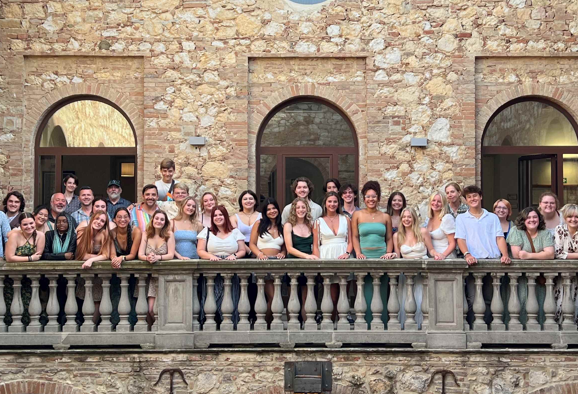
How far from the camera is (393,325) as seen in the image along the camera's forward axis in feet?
28.3

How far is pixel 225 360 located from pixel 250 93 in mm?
3790

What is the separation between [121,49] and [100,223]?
122 inches

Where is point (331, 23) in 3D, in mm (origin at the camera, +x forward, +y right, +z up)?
(10564, 579, 2336)

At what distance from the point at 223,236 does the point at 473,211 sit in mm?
2750

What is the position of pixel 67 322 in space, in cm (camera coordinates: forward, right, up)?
(877, -241, -136)

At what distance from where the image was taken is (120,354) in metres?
8.72

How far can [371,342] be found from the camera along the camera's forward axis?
864cm

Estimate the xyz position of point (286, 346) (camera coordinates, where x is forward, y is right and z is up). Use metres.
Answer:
(8.65, -0.03, -1.61)

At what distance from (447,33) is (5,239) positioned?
6123mm

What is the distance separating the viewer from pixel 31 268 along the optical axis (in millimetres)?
8599

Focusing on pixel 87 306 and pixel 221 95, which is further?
pixel 221 95

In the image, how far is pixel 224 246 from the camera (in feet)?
28.3

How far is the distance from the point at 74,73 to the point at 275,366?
4945 millimetres

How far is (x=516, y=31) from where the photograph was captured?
1047cm

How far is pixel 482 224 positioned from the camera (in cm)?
861

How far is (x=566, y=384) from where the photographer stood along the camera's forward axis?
339 inches

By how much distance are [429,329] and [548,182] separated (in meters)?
3.46

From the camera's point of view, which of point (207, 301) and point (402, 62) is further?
point (402, 62)

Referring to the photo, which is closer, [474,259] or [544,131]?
[474,259]

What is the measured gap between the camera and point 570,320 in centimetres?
858
